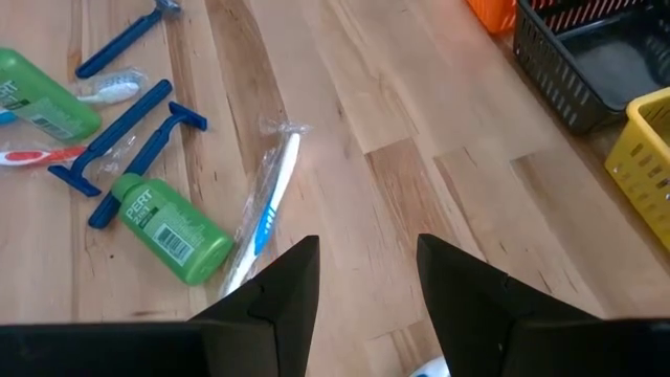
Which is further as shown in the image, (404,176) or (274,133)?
(274,133)

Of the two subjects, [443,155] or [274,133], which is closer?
[443,155]

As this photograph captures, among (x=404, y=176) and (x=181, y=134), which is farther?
(x=181, y=134)

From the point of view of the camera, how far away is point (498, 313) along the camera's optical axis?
0.062 meters

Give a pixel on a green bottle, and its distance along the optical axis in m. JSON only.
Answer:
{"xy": [168, 227], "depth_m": 0.218}

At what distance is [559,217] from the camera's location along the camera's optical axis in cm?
21.4

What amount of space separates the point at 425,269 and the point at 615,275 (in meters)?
0.171

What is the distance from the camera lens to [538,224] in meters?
0.213

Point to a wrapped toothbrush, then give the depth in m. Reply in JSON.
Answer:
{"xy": [266, 209], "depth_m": 0.230}

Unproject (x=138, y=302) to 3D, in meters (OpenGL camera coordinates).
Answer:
(-0.137, -0.077, -0.226)

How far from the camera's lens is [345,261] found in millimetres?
220

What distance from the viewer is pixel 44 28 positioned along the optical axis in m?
0.362

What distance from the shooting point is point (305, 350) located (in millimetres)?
82

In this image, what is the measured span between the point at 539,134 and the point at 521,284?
204mm

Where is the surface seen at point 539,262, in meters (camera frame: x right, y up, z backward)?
(0.120, -0.045, -0.204)

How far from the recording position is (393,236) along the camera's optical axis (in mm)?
223

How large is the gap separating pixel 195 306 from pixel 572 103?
0.905 feet

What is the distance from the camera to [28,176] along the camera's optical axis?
28.1 cm

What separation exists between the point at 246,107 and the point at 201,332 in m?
0.270
